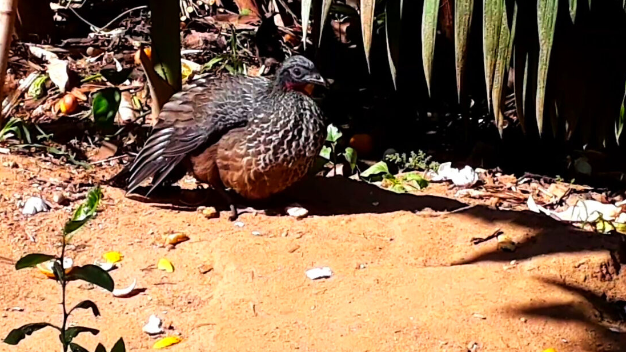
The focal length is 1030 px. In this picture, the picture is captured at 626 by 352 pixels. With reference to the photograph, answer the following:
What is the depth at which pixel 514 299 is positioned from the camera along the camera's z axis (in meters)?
3.25

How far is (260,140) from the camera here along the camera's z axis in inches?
170

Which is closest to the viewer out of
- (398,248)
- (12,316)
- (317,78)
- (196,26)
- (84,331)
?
(84,331)

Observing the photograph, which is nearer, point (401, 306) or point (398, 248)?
point (401, 306)

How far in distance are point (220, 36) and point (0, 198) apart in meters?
2.53

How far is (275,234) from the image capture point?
13.3 ft

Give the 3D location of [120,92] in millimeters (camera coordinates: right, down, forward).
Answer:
(-1022, -445, 5463)

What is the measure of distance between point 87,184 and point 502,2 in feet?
6.45

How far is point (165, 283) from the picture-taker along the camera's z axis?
11.5 ft

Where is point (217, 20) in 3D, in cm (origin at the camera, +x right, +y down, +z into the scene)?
(-62, -102, 674)

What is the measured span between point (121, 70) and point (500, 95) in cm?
239

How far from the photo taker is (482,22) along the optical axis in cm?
508

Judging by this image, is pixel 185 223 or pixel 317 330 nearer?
pixel 317 330

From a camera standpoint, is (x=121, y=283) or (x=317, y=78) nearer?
(x=121, y=283)

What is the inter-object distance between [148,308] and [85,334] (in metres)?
0.33

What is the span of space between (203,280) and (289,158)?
948mm

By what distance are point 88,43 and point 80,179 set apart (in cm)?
199

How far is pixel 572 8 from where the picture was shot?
4.33 meters

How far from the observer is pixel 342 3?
6.19m

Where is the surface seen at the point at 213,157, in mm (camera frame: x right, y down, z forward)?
(-425, -79, 4392)

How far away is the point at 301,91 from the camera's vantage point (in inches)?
179

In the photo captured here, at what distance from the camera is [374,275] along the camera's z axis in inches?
137

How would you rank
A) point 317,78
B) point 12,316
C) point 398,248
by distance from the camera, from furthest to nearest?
point 317,78 > point 398,248 > point 12,316
